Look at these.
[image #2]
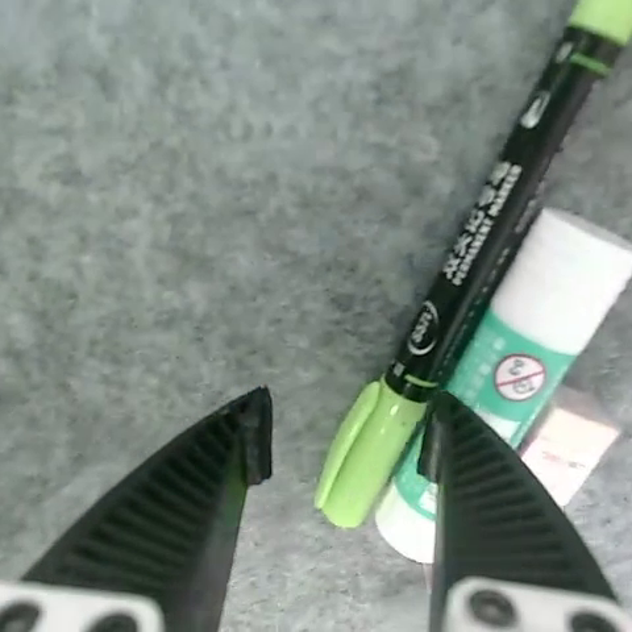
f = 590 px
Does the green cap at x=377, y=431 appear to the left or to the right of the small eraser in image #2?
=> Left.
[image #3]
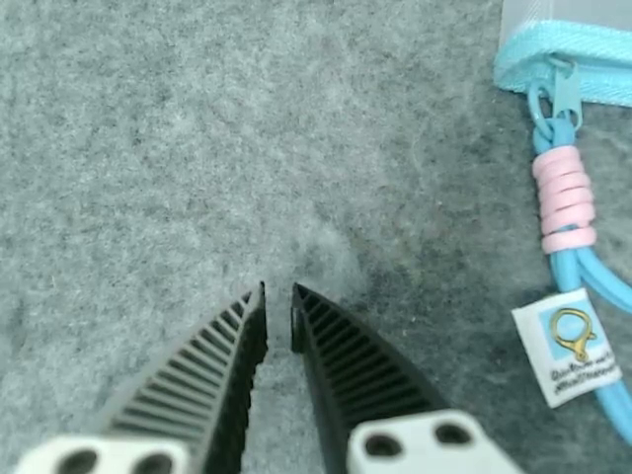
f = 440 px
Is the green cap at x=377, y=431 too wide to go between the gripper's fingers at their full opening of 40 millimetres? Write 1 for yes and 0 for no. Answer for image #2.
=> 0
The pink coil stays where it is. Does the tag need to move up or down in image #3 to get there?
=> Up.
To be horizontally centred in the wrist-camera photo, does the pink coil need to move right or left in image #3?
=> Left.
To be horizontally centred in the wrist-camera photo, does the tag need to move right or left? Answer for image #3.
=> Left.
